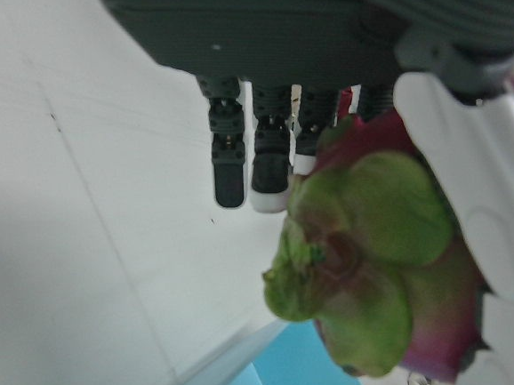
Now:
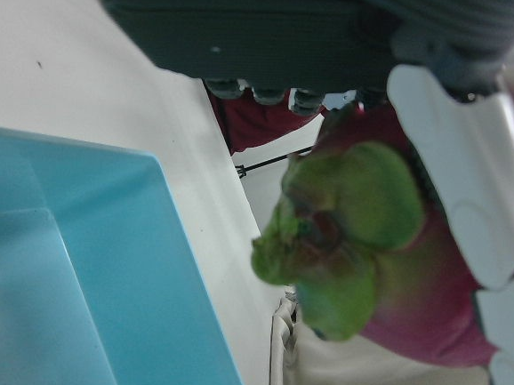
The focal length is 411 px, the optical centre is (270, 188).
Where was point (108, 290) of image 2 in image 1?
out of view
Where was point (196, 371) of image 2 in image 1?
out of view
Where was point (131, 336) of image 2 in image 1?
out of view
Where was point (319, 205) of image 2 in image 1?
moved
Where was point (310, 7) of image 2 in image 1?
on the gripper
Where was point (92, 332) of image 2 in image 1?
out of view
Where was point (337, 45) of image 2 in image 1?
on the gripper
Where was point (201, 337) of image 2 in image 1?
out of view
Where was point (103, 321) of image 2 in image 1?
out of view
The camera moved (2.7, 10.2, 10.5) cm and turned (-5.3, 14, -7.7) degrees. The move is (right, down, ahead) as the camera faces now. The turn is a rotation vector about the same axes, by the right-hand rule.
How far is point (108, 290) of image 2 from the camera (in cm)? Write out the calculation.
Match in image 1: out of view, so can't triangulate
Depth ≈ 35.0 cm
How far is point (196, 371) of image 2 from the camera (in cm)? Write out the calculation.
Match in image 1: out of view, so can't triangulate
Depth ≈ 34.0 cm
